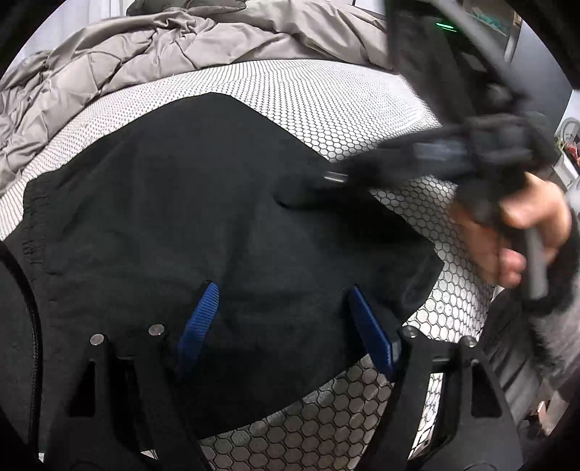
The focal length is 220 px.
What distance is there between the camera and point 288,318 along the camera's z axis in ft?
0.35

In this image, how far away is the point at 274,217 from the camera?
0.14m

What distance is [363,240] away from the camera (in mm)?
137

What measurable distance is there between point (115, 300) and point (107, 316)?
12 millimetres

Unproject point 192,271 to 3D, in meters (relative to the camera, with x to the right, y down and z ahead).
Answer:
(-0.049, 0.022, 0.115)

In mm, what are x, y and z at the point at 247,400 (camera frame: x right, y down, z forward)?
(-16, 79, 82)

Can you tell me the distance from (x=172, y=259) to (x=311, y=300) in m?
0.08

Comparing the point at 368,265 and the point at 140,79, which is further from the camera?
the point at 140,79

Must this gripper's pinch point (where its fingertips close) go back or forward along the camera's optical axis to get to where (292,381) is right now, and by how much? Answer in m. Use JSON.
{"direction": "back", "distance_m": 0.042}

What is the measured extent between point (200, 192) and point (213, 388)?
12.1 centimetres

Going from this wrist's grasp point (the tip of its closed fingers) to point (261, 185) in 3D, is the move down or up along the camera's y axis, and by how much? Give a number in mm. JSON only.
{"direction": "up", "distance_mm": 66}

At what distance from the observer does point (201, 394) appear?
80 millimetres

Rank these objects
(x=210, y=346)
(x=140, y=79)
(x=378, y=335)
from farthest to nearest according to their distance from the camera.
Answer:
(x=140, y=79), (x=210, y=346), (x=378, y=335)

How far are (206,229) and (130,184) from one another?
0.08 meters

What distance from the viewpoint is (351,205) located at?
0.494 ft

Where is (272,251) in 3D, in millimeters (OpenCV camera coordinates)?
(-5, 12, 125)

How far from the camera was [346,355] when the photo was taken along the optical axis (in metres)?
0.10

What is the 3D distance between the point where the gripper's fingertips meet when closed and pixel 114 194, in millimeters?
140

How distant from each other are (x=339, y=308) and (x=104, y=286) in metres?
0.14

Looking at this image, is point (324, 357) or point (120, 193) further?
point (120, 193)

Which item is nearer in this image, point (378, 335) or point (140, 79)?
point (378, 335)

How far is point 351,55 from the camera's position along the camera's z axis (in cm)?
46.7

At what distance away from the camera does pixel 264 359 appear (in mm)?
94

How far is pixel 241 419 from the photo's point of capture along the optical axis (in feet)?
0.25

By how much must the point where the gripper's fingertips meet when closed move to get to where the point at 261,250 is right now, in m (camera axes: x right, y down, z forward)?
(-0.012, -0.024, -0.005)

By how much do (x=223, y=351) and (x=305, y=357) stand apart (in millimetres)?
40

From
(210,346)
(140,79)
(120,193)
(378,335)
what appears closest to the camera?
(378,335)
